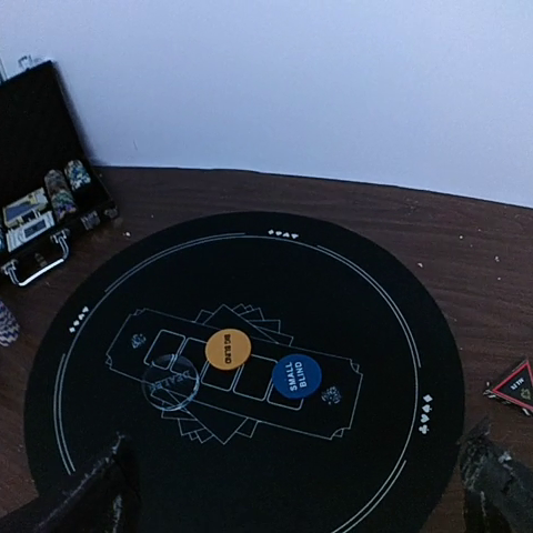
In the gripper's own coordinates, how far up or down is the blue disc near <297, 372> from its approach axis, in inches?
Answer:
6.1in down
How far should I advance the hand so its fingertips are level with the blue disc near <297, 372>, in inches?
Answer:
approx. 8.8in
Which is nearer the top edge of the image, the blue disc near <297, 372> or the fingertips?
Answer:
the blue disc near <297, 372>
